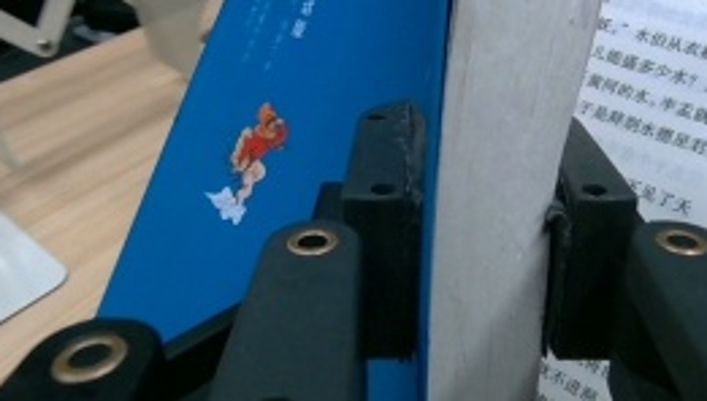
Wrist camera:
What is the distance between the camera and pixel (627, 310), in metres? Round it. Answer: Approximately 0.08 metres
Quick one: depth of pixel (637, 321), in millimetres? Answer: Approximately 72 millimetres
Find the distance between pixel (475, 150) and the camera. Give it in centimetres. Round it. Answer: Approximately 8 centimetres
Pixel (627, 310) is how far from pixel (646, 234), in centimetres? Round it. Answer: Approximately 1 centimetre
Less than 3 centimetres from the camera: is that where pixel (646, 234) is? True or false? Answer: False
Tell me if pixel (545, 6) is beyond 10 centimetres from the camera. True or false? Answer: False
